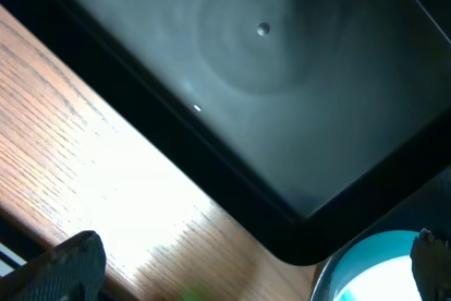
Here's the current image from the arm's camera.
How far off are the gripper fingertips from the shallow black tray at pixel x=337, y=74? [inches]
Around 6.6 inches
